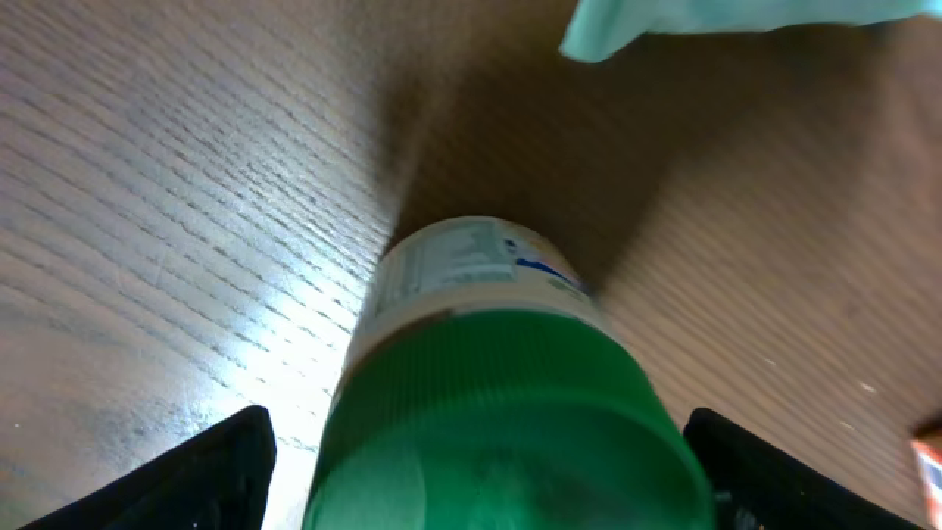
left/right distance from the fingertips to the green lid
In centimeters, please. 0.5 cm right
